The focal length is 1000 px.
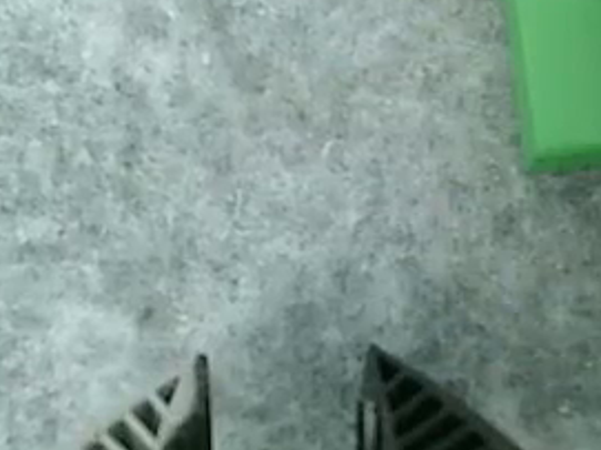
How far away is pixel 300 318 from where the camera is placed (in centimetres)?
14.8

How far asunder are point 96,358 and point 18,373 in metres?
0.012

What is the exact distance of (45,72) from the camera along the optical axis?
0.161 meters

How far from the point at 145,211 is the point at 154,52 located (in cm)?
2.6

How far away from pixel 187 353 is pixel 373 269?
0.030m

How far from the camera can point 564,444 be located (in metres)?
0.142

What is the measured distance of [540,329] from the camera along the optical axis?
0.146 meters

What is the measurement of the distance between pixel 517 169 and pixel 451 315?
25 mm

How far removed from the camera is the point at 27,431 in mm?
146

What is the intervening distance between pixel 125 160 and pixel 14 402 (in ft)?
0.131

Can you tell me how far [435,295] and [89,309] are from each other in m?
0.052

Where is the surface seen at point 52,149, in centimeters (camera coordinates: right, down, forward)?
(-3.9, -1.2, 15.8)

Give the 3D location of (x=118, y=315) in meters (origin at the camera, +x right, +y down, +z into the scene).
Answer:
(-0.027, 0.014, 0.149)

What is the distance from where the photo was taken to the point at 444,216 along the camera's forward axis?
0.493ft

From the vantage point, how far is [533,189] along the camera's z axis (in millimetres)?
151

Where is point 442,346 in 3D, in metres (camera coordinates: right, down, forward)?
(0.021, 0.018, 0.146)

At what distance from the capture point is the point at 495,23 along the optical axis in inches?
6.19

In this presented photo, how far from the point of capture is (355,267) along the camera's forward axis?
149 mm
